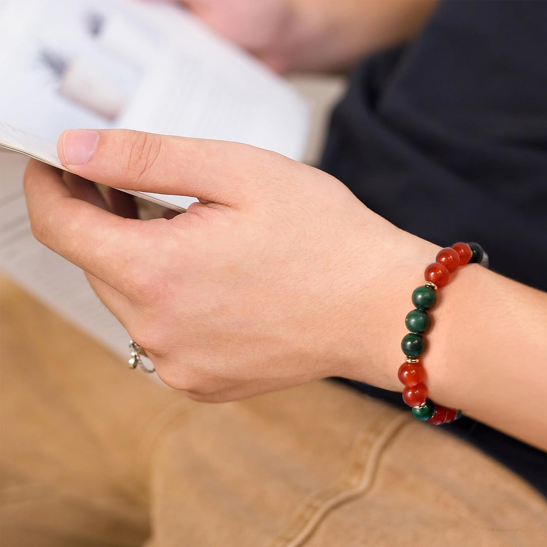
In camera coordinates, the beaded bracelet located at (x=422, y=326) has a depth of 254 mm.
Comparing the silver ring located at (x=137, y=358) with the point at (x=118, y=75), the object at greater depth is the point at (x=118, y=75).
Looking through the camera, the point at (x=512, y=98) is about 326 mm away.
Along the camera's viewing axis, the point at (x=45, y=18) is 306 mm out.
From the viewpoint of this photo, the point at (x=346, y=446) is 318 mm away.
